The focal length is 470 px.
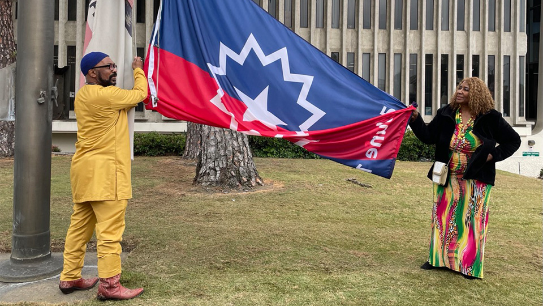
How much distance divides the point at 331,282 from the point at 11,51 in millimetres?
15887

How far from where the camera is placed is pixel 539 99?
27.8 metres

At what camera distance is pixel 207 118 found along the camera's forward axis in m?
4.79

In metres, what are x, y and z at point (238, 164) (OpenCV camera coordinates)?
(-0.69, 0.25, 9.95)

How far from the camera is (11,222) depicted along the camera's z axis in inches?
279

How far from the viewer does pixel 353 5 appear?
2617cm

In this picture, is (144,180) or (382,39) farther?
(382,39)

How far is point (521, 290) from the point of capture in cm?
454

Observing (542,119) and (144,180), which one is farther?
(542,119)

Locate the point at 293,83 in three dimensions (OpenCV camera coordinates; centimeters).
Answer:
(24, -74, 498)

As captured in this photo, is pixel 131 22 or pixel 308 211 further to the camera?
pixel 308 211

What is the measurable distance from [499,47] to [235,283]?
2581cm

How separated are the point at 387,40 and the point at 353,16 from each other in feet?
7.58

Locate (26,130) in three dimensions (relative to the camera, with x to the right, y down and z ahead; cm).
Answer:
(-242, -22, 464)

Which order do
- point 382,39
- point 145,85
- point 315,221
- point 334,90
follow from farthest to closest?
1. point 382,39
2. point 315,221
3. point 334,90
4. point 145,85

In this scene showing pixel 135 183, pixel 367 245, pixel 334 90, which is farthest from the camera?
pixel 135 183

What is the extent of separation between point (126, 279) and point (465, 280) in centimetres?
340

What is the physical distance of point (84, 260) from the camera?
517cm

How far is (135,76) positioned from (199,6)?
118 centimetres

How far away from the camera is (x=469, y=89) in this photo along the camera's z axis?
4762 mm

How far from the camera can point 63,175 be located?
11.9 m

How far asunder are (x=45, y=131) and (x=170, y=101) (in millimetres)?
1310

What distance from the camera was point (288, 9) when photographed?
26.0 m
